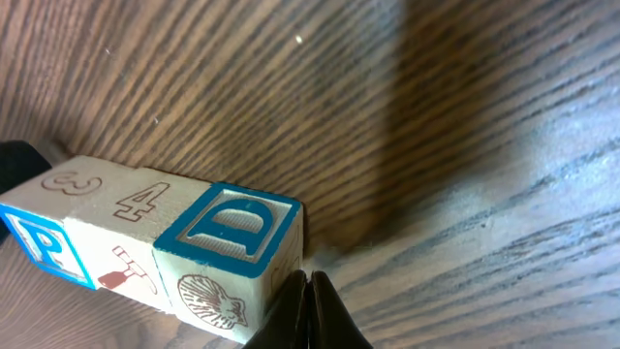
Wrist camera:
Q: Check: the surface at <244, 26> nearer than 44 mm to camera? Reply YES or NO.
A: NO
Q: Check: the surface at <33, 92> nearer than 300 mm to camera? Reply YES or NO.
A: YES
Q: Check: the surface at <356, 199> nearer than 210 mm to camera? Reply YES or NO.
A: YES
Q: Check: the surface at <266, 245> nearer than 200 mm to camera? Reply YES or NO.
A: YES
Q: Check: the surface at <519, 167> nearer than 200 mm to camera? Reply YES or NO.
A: YES
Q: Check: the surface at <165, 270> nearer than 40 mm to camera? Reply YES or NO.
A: NO
